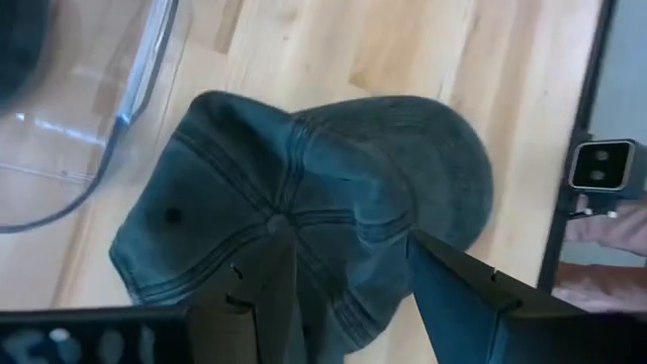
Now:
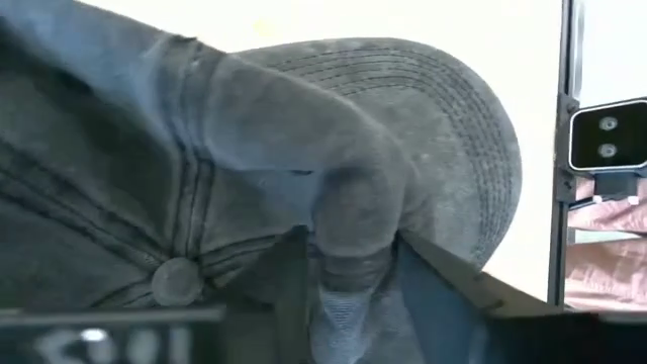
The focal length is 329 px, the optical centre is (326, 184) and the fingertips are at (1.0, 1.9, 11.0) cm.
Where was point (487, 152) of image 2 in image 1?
[465, 176]
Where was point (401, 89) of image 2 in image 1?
[410, 134]
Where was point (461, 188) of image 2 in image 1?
[441, 198]
